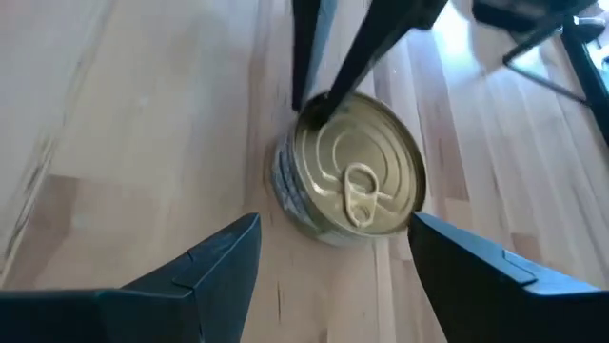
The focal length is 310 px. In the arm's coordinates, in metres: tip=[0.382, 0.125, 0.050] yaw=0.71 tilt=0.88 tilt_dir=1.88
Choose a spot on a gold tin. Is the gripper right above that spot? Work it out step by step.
Gold tin: at (347, 174)
Going straight down, the gripper lands at: (281, 253)
Error right in the picture ≈ 0.025 m
Error up in the picture ≈ 0.038 m
Picture right, in the arm's axes = (cos(yaw), sin(yaw)) = (cos(0.71), sin(0.71)) = (0.758, 0.652)
Picture up, in the arm's axes = (-sin(yaw), cos(yaw)) = (-0.652, 0.758)
Move = error right × picture right + error up × picture up = 0.025 × (0.758, 0.652) + 0.038 × (-0.652, 0.758) = (-0.006, 0.045) m
Goal = tip + move = (0.382, 0.125) + (-0.006, 0.045) = (0.376, 0.170) m
Length of the move = √((-0.006)² + 0.045²) = 0.045 m
Lined up (within 0.02 m)? 0.045 ≥ 0.02, so no
